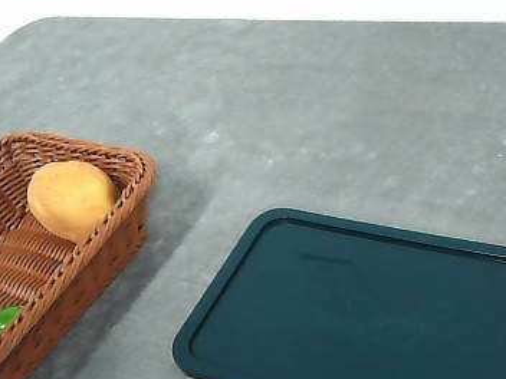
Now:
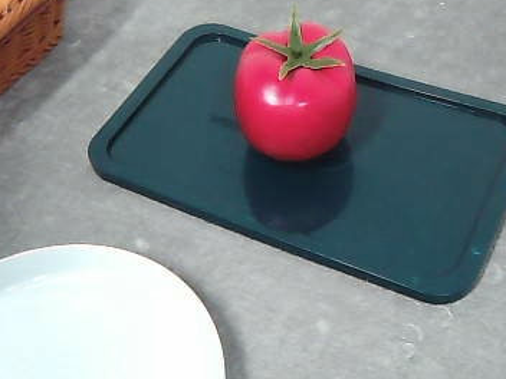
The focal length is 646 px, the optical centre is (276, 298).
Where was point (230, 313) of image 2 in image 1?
out of view
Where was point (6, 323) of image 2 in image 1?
out of view
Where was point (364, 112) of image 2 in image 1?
[431, 280]
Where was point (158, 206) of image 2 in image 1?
out of view
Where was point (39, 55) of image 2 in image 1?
[127, 258]
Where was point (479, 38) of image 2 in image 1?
out of view
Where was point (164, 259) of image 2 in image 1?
out of view
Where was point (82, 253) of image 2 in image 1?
out of view
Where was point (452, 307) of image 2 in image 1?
out of view
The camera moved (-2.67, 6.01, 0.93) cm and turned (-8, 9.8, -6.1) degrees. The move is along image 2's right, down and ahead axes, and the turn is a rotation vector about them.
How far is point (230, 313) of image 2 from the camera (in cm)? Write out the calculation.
In image 1: out of view, so can't triangulate
Depth by eye: about 37.4 cm
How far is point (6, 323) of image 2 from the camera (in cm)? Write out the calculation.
In image 1: out of view, so can't triangulate
Depth by eye: about 36.8 cm
